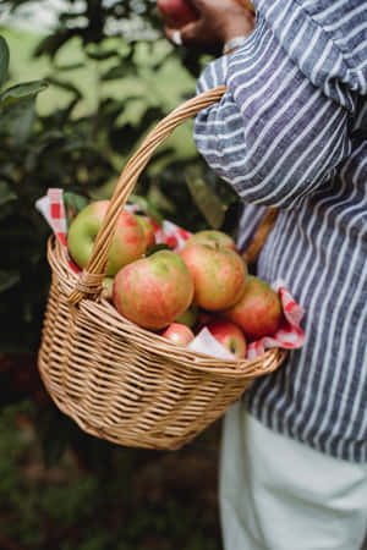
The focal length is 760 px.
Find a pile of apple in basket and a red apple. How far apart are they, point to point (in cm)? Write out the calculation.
Pile of apple in basket: pixel (186, 284), depth ≈ 77.7 cm
Red apple: pixel (153, 290), depth ≈ 74.9 cm
Gap across the image ≈ 3.3 cm
Depth gap = 77.7 − 74.9 = 2.8 cm
Total distance = √(gap across the image² + depth gap²) = √(3.3² + 2.8²) = 4.3 cm
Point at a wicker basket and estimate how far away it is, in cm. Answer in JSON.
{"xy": [129, 353], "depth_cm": 75.0}
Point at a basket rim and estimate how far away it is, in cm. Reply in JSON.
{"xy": [153, 337], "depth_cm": 73.2}
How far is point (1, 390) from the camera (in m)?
1.050
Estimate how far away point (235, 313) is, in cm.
83.7
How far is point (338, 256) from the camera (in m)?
0.787
